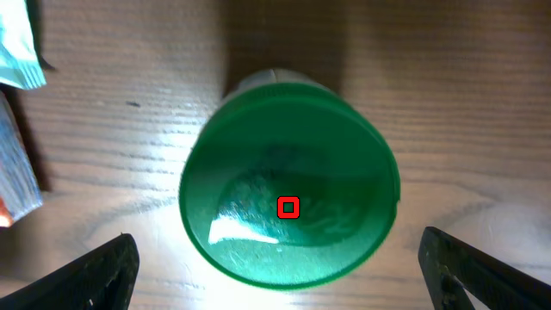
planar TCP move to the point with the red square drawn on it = right: 0.2 inches / up: 0.8 inches
